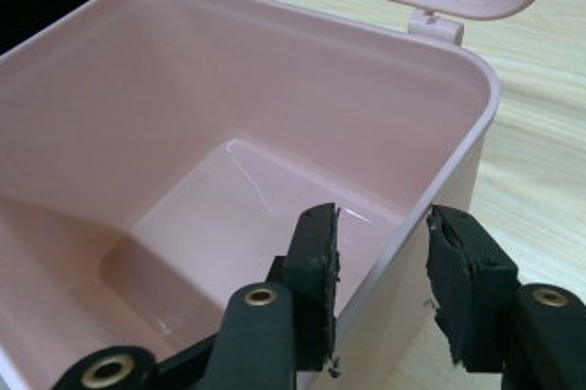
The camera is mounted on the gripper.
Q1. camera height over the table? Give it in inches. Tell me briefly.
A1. The camera is at 8 inches.

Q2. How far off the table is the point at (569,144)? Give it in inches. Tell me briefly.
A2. Its height is 0 inches.

